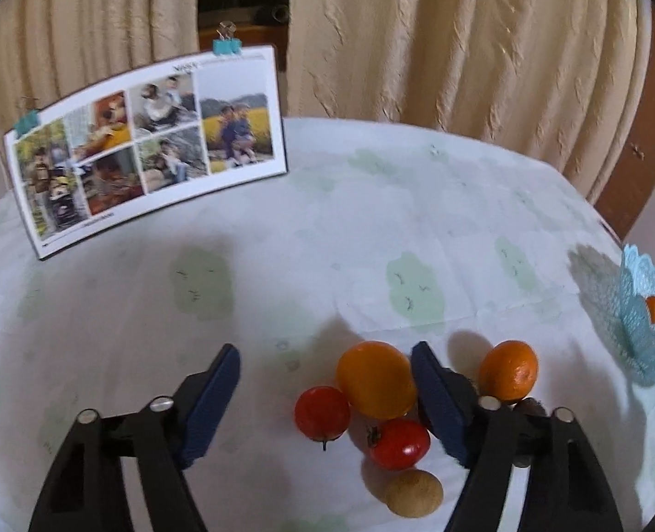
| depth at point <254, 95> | 0.231 metres |
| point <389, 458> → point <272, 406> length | 0.065 metres |
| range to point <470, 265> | 0.218 metres |
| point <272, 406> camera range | 0.133 metres |
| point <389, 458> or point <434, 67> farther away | Point <434, 67> |
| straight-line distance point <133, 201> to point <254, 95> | 0.154 metres |
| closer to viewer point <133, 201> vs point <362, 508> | Point <362, 508> |
